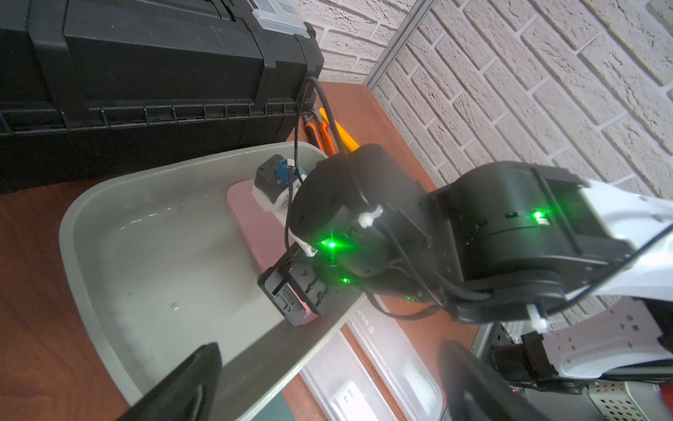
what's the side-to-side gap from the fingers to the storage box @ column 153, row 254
20.6 cm to the left
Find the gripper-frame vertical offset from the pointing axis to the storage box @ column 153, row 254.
7.1 cm down
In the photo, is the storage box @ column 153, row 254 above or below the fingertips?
above
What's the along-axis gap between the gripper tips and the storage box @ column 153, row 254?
16.2 cm
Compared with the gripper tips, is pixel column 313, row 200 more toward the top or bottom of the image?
top
